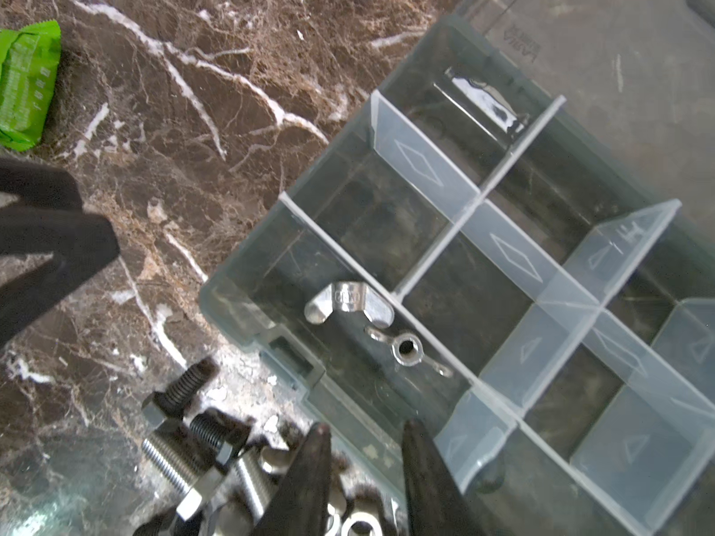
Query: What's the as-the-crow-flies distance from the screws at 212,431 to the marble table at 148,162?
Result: Somewhere around 170 millimeters.
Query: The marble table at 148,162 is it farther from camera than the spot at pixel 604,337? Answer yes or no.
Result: Yes.
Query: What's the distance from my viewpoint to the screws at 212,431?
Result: 183 millimeters.
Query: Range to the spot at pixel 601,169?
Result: Roughly 162 millimeters.
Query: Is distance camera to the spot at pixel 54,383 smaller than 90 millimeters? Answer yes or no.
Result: No.
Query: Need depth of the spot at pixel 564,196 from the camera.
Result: Looks like 196 millimeters.
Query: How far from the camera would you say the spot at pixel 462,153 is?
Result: Approximately 201 millimeters.
